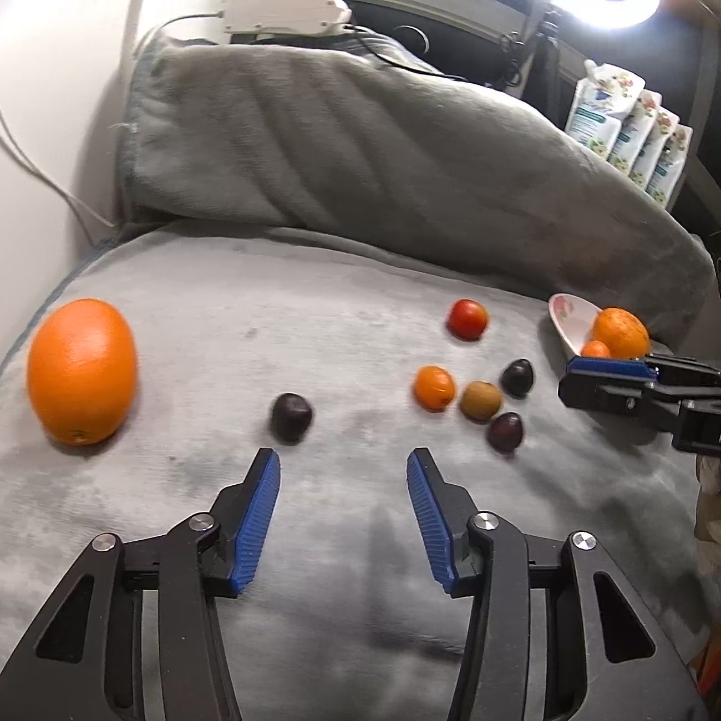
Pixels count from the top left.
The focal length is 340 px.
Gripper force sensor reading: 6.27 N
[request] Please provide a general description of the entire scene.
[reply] Several round items that look like fruit, coloured orange, red, brown and dark purple, rest on a grey cloth, and a bowl on the right holds further orange items. A black gripper with blue pads extends from the bottom of the view, and another similar gripper reaches in from the right. White pouches with printed labels stand in the background near a bright lamp.
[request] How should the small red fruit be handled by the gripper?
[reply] It should be grasped gently with light, even pressure so that it is neither crushed nor sent rolling away.
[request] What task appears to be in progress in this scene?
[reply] Robotic grippers appear to be picking up or sorting items of produce on a cloth-covered surface.
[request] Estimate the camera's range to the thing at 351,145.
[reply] Roughly 24.4 centimeters
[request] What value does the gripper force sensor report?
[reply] 6.27 N
